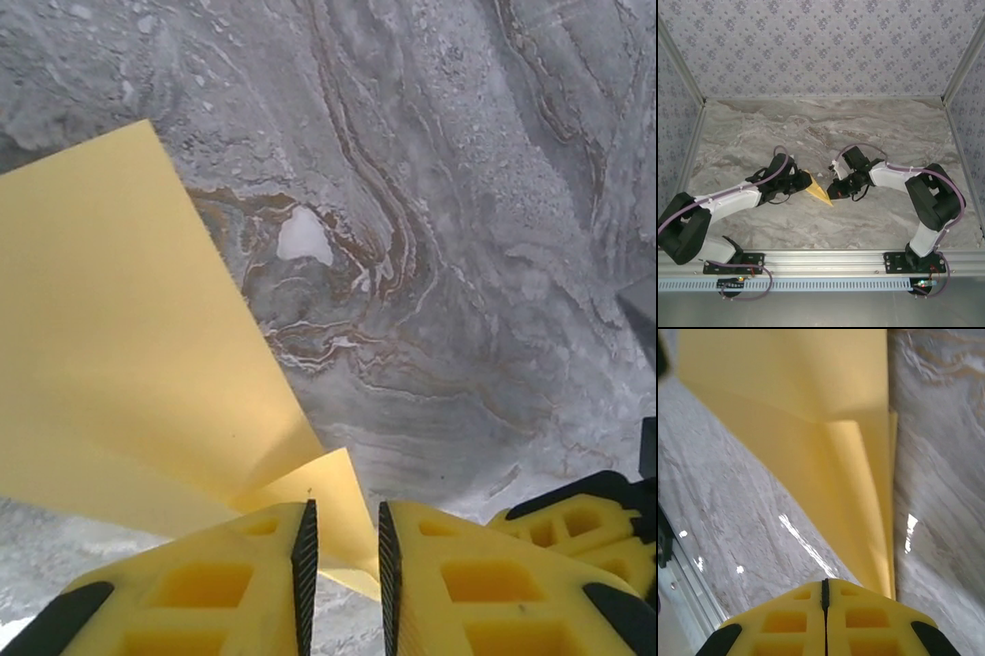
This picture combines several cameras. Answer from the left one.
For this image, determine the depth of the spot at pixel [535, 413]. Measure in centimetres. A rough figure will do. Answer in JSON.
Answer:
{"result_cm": 25}
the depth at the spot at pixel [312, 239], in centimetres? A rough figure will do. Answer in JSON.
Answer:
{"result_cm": 17}
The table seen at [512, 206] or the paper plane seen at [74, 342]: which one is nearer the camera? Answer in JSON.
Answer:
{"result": "paper plane"}
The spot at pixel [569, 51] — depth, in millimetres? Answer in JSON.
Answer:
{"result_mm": 267}
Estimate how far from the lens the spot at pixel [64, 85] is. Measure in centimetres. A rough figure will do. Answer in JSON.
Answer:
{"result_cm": 13}
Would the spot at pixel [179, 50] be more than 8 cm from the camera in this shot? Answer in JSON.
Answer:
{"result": true}
